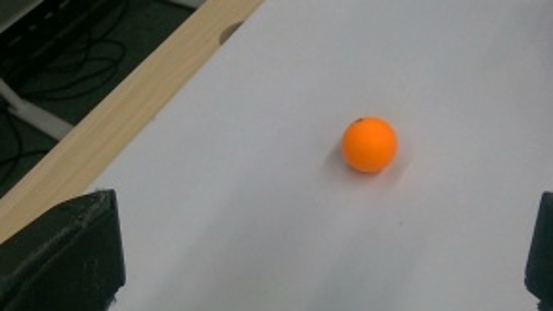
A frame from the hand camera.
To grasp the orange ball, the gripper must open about 4.1 centimetres.
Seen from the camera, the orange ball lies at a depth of 29.0 centimetres.
